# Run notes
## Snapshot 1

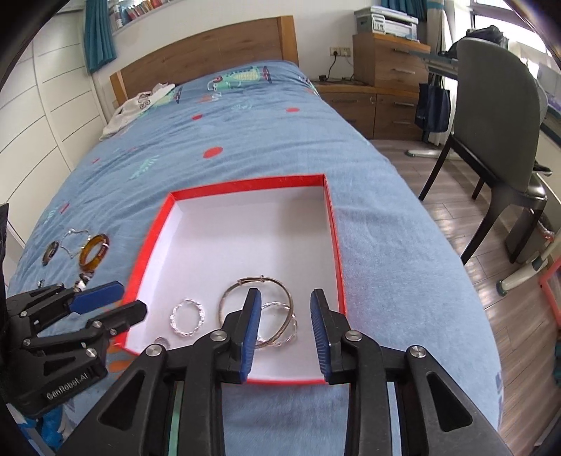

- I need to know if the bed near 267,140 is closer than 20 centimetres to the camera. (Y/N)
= N
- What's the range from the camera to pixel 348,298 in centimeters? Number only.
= 18.1
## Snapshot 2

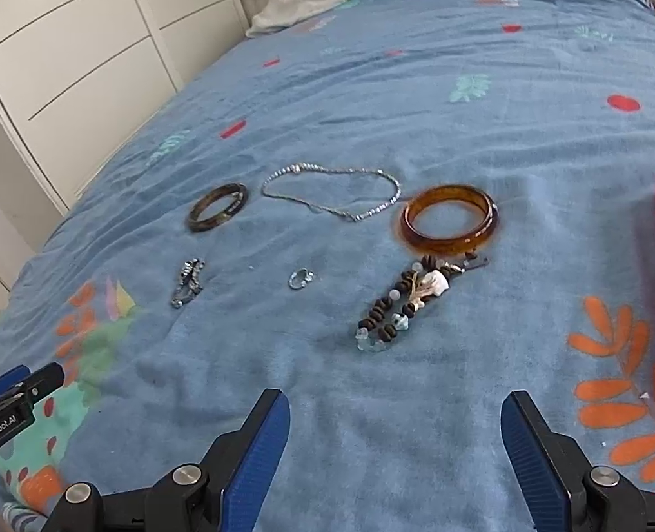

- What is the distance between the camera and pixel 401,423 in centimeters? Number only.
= 20.8
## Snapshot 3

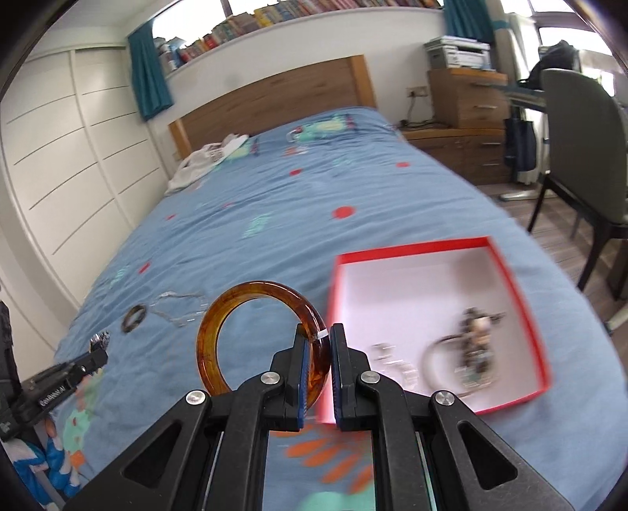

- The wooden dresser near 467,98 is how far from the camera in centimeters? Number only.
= 102.8
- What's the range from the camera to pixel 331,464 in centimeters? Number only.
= 16.1
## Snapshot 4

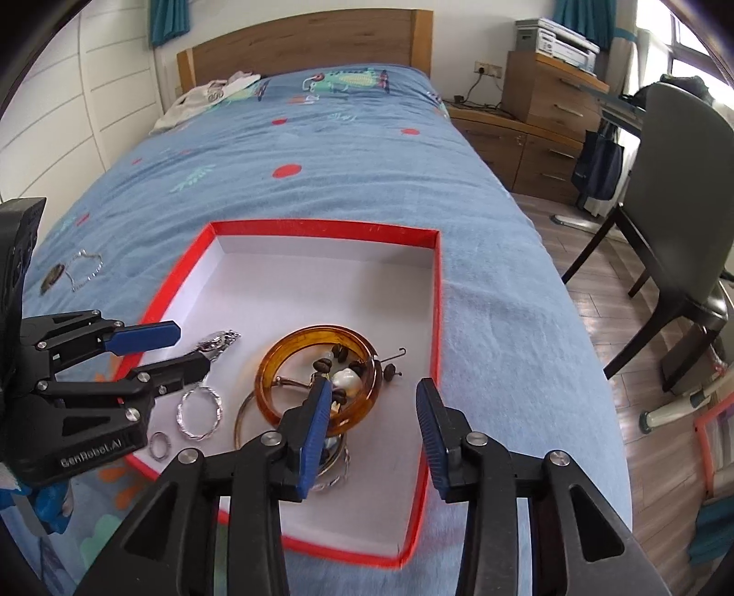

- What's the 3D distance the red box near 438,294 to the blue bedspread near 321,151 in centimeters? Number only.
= 38.3
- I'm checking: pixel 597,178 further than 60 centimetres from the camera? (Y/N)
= Y
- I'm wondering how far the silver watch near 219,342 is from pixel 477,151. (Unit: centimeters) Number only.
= 148.1
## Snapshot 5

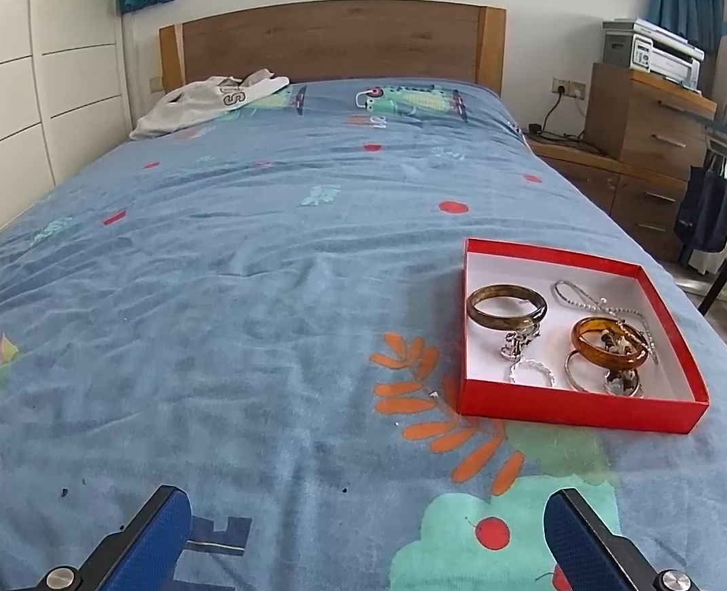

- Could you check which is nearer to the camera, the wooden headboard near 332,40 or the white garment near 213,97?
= white garment
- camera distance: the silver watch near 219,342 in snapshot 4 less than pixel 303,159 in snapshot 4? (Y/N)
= Y
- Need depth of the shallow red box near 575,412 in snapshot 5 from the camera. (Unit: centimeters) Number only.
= 25.8
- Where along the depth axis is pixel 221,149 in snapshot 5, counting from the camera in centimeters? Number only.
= 98.3
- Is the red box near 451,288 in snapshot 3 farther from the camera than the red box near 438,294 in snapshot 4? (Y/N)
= Y
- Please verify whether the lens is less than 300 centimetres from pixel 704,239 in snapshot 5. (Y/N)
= Y
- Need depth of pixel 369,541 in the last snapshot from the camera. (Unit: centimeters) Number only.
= 20.3
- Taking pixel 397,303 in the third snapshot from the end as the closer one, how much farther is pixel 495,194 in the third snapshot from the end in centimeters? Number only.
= 98.5
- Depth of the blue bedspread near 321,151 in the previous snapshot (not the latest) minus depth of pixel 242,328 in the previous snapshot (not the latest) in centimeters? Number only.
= 22.2
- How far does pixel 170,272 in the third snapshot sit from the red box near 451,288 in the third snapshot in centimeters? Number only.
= 54.3
